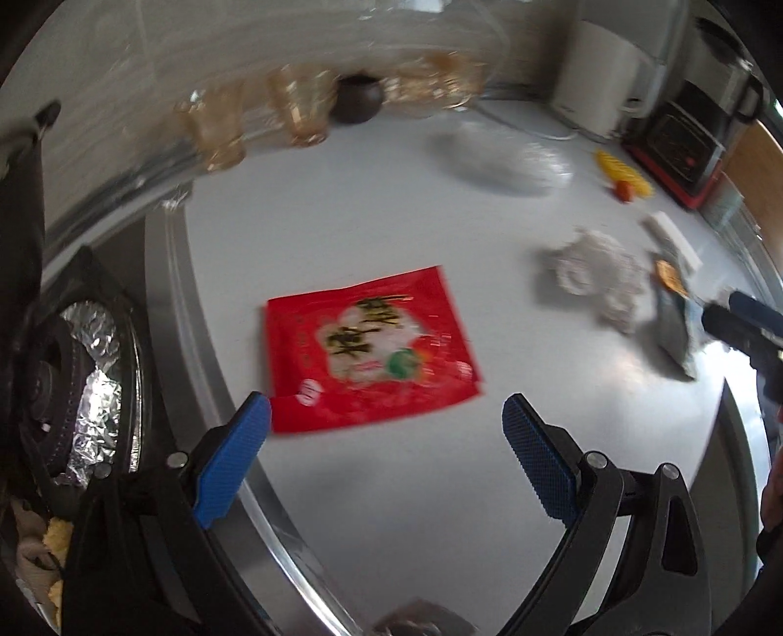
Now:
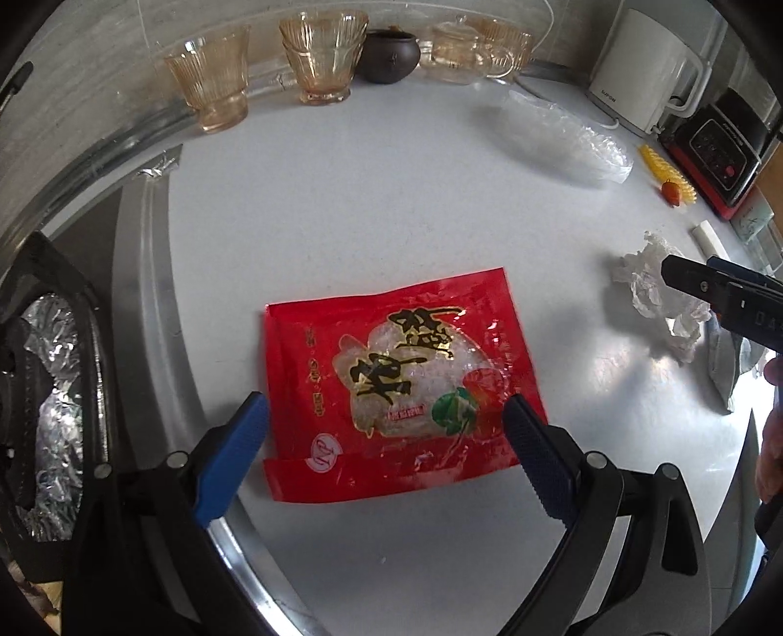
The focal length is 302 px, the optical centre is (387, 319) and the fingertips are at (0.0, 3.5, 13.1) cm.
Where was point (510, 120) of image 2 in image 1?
[461, 145]
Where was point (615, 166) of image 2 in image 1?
[554, 174]
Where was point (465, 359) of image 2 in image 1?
[410, 329]
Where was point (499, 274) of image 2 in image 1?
[438, 269]
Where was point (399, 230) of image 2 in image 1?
[364, 241]
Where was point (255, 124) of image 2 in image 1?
[251, 164]
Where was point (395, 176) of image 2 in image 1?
[362, 202]
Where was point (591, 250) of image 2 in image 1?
[527, 246]
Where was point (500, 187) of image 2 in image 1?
[448, 204]
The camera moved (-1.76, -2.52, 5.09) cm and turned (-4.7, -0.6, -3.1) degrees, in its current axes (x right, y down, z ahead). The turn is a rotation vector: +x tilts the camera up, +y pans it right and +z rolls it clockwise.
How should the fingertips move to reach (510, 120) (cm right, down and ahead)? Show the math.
Match in image 1: (461, 145)
Lens distortion: too large to triangulate
Depth by eye ≈ 21.2 cm
Right of the camera ≈ 11.1 cm
Down from the camera ≈ -17.9 cm
Offset = (right, down, depth) - fingertips = (11.1, -17.9, 21.2) - (0.0, 3.5, 13.1) = (11.1, -21.4, 8.1) cm
Between the fingers? no
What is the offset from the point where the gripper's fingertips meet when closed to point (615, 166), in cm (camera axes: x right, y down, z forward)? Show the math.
Match in image 1: (554, 174)
Lens distortion: too large to triangulate
Depth by eye ≈ 17.9 cm
Right of the camera ≈ 19.8 cm
Down from the camera ≈ -13.2 cm
Offset = (right, down, depth) - fingertips = (19.8, -13.2, 17.9) - (0.0, 3.5, 13.1) = (19.8, -16.7, 4.8) cm
Between the fingers? no
